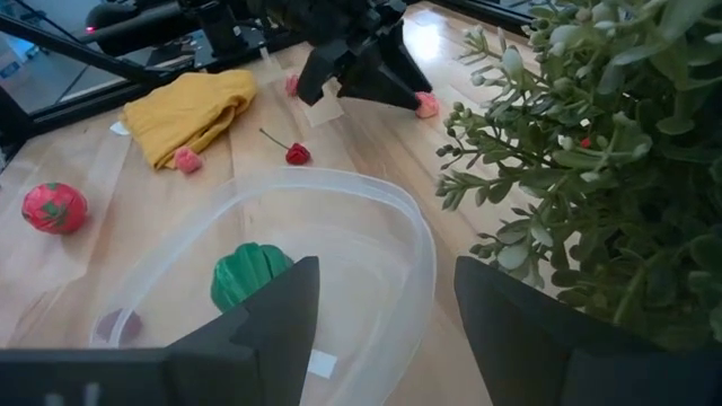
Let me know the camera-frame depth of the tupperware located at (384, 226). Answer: 0.275 meters
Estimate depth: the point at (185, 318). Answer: 0.254 meters
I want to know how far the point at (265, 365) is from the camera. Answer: 0.061 meters
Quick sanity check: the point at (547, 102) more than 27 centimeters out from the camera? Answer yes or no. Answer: no
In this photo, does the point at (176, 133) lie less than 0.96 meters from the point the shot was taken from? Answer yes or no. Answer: yes
